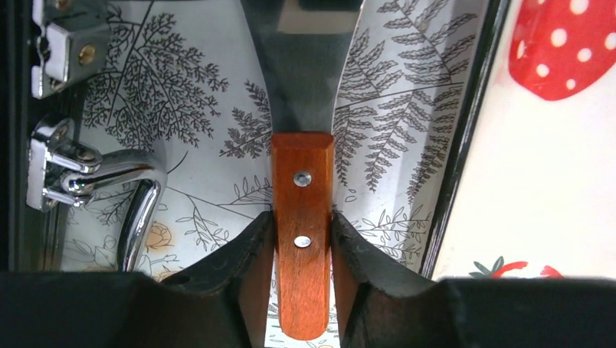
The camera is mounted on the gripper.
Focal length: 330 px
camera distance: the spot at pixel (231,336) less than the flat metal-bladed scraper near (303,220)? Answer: Yes.
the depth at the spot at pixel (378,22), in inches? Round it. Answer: Estimated at 4 in.
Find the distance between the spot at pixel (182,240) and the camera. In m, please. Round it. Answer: The camera is 0.16 m from the spot at pixel (182,240).
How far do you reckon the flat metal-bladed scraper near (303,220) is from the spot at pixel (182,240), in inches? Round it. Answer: Just about 3 in.
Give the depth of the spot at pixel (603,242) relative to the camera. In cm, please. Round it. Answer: I'd say 15 cm.
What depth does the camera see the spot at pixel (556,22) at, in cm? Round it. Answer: Estimated at 10 cm.
